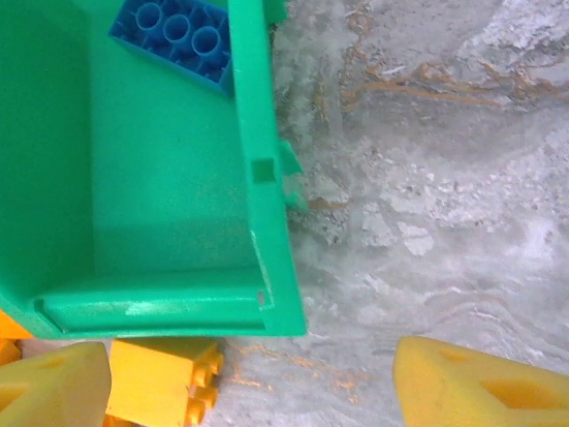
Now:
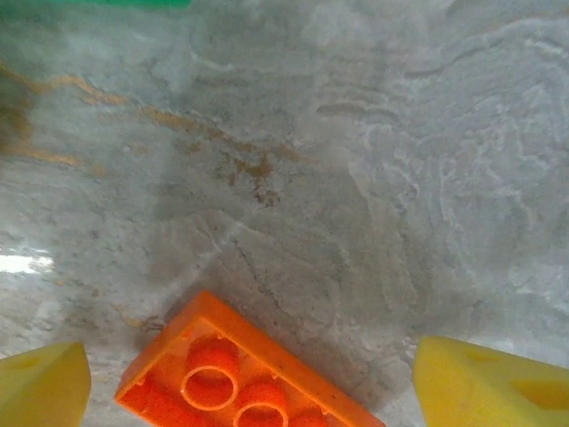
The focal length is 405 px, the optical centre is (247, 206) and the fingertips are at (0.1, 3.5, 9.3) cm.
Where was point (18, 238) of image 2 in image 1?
[232, 425]
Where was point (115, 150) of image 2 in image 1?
[277, 378]
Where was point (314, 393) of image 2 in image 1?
out of view
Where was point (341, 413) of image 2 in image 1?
out of view
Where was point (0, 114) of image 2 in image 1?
[228, 364]
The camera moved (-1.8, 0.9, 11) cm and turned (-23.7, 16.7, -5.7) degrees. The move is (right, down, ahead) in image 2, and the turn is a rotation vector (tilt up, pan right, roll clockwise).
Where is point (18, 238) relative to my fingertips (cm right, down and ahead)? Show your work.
Match in image 1: (232, 425)
Lens distortion: small
Corrected for the turn = (232, 425) rotated by (23.7, -16.7, 5.7) degrees = (104, 237)
Disparity in x = 104 - 18 = 86 px
Pixels from centre = 104 - 247 = -143 px
Depth = (focal length · move right - pixels from centre · move ahead) / disparity = (405 · (-1.8) - (-143) · 11) / 86 = (-729 - (-1573)) / 86 = 844 / 86 = 9.8 cm
Right of the camera = (x - centre x) · depth / focal length = (18 - 247) · 9.8 / 405 = -5.5 cm
Down from the camera = (y - centre y) · depth / focal length = (238 - 206) · 9.8 / 405 = 0.8 cm
From the fingertips = (right, down, depth) - fingertips = (-5.5, 0.8, 9.8) - (0.1, 3.5, 9.3) = (-5.6, -2.7, 0.5) cm
Between the fingers? no
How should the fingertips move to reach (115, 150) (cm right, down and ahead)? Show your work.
Match in image 1: (277, 378)
Lens distortion: too large to triangulate
Depth by eye ≈ 8.7 cm
Right of the camera = (x - centre x) · depth / focal length = (115 - 247) · 8.7 / 405 = -2.8 cm
Down from the camera = (y - centre y) · depth / focal length = (150 - 206) · 8.7 / 405 = -1.2 cm
From the fingertips = (right, down, depth) - fingertips = (-2.8, -1.2, 8.7) - (0.1, 3.5, 9.3) = (-2.9, -4.7, -0.6) cm
Between the fingers? no
